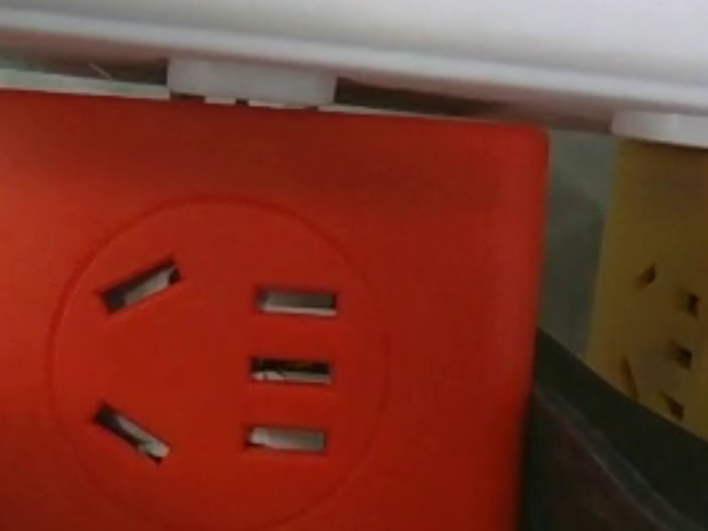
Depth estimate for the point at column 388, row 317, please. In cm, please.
11 cm
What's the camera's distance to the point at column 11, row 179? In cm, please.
10 cm
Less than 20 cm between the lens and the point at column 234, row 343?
yes
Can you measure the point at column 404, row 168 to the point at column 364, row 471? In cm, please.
3 cm
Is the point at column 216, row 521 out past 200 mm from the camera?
no
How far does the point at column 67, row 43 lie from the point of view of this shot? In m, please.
0.09 m
